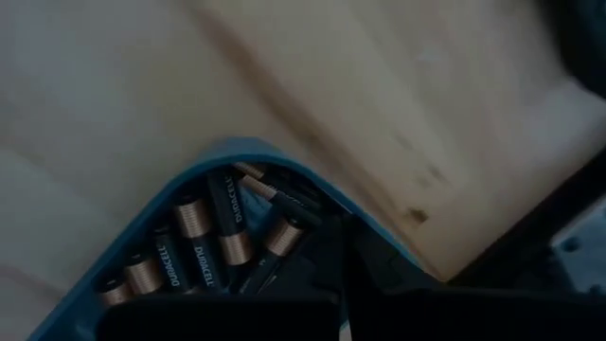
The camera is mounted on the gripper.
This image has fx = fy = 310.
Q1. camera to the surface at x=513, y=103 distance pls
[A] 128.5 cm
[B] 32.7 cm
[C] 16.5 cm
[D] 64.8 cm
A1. C

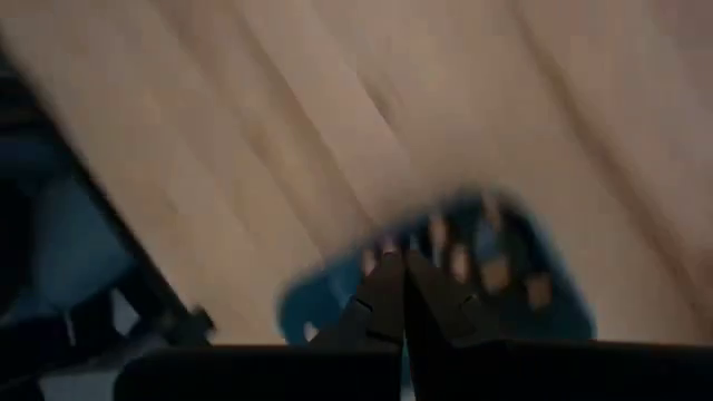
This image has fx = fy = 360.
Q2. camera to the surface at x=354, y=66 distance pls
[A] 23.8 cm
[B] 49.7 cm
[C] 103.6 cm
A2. A

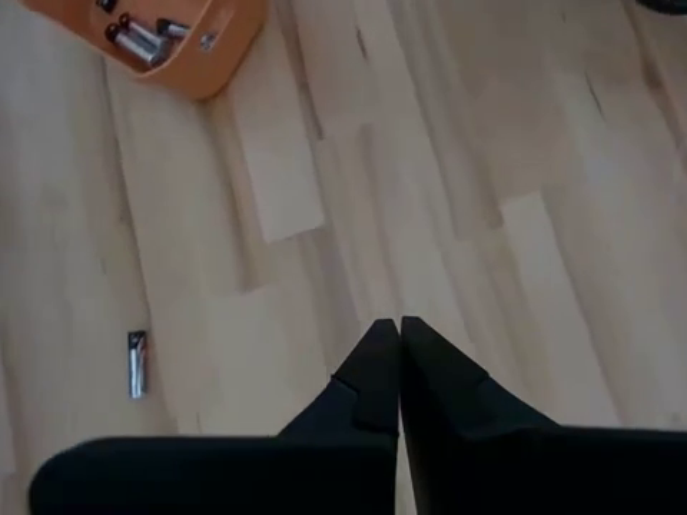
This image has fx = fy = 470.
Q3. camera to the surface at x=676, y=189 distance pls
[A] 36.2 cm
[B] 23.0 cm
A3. B

